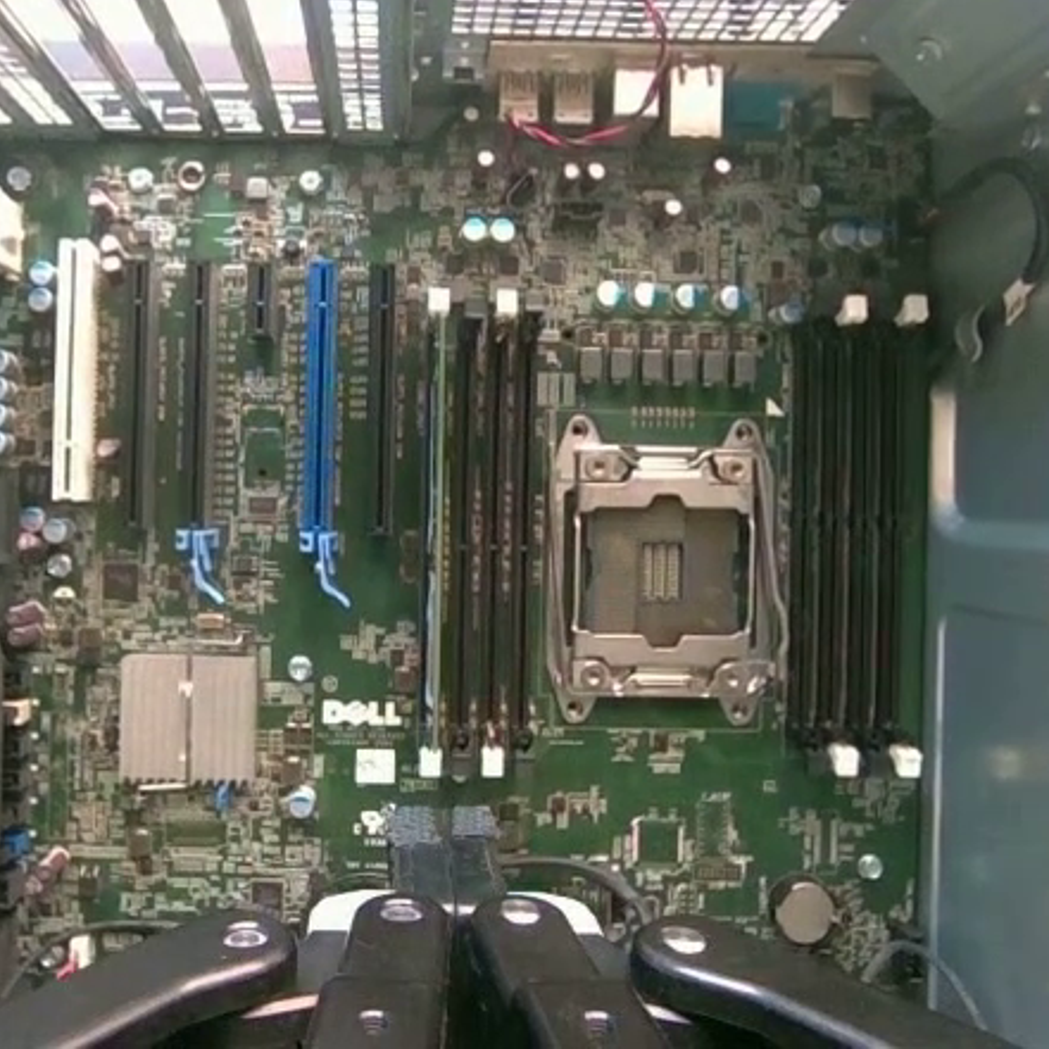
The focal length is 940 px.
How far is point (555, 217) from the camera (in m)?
0.320
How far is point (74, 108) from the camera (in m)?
0.296
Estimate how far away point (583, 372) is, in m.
0.315
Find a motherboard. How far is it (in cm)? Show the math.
Location: (446, 460)
Edges: (23, 517), (920, 528)
Apparent size = √((920 − 23)² + (528 − 517)²) = 897 px
Actual size ≈ 30.4 cm
Depth = focal length × actual size / apparent size = 940 × 30.4 / 897 = 31.9 cm
